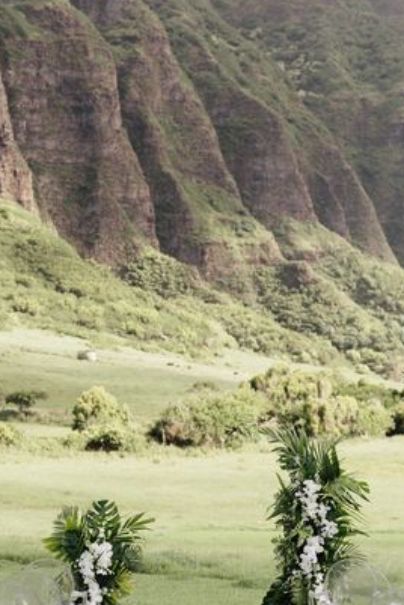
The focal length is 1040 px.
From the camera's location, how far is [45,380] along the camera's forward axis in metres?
34.1

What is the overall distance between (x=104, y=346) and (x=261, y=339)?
19851mm

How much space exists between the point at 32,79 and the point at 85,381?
1983 inches

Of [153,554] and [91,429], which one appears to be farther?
[91,429]

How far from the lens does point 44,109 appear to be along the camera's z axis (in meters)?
80.2

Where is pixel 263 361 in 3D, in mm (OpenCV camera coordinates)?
(2980, 2912, 50570)

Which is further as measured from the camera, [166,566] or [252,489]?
[252,489]

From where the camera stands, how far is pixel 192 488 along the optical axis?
25934 mm

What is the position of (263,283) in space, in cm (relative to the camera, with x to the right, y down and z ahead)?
(445, -135, 7581)

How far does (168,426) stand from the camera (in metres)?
30.4

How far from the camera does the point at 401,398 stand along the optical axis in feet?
118

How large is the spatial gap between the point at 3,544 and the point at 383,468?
12816 mm

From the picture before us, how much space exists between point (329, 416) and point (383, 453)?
311cm

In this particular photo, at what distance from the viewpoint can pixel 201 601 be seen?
13.6m

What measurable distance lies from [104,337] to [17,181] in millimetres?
29707

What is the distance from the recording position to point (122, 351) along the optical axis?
43.7 metres

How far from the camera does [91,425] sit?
98.3 feet

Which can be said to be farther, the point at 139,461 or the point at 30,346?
the point at 30,346

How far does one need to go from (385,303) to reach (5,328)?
4274 cm

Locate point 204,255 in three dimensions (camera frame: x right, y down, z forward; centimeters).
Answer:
(17, -350, 7753)

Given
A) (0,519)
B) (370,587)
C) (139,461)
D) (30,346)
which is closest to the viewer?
(370,587)

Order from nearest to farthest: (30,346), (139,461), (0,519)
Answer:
(0,519), (139,461), (30,346)

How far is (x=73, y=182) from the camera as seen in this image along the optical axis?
78.2 meters
